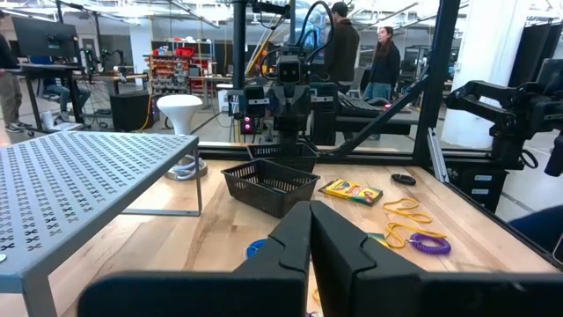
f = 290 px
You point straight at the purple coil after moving 21.6 cm to the right and 20.1 cm down.
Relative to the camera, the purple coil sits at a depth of 40.5 cm.
